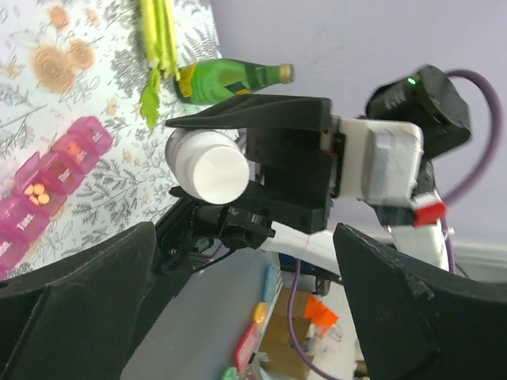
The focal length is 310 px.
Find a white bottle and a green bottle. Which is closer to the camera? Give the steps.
White bottle: at (210, 168), depth ≈ 19.7 cm
Green bottle: at (211, 81), depth ≈ 46.4 cm
Comparison: 19.7 < 46.4
Answer: white bottle
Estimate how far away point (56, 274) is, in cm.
8.3
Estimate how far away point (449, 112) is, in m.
0.233
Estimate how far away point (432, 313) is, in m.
0.070
